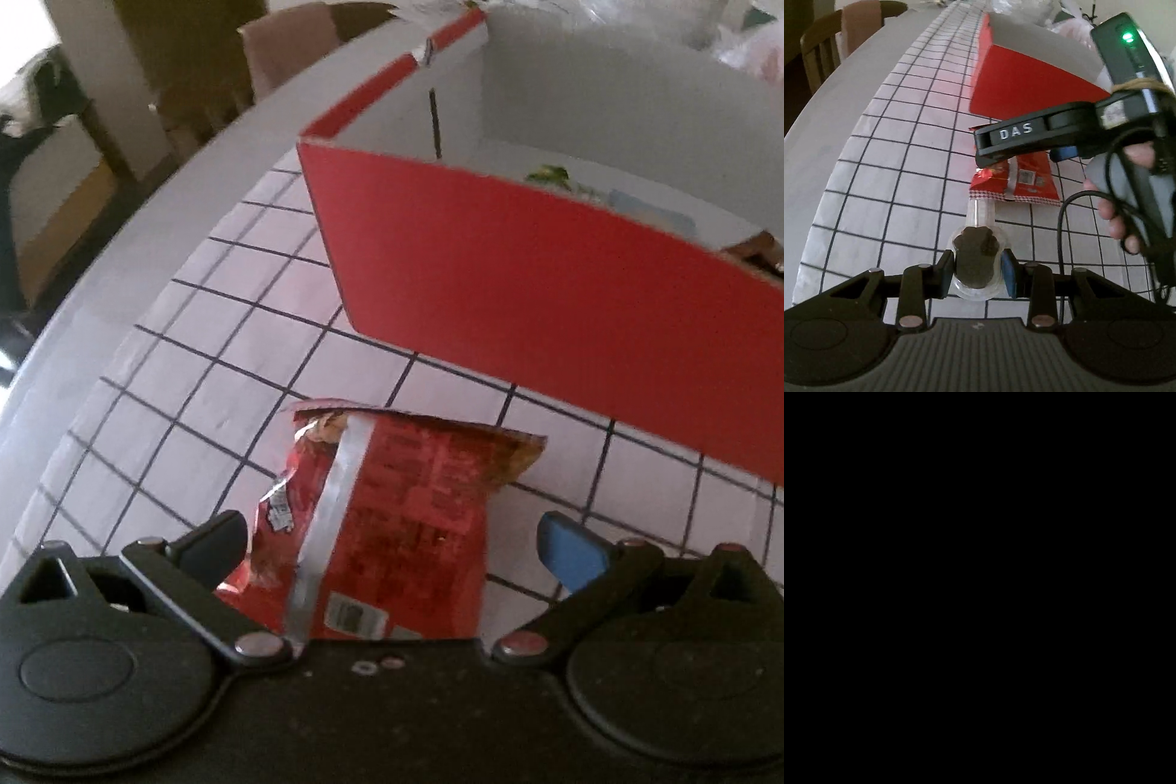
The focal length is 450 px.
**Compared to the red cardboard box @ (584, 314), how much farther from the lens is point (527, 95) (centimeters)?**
11.9 cm

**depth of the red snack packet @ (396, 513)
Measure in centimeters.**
11.7 cm

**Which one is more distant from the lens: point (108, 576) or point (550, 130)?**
point (550, 130)

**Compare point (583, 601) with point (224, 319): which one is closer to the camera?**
point (583, 601)

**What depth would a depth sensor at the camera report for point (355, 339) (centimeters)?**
21.5 cm

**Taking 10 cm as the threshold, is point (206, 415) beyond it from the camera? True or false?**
true

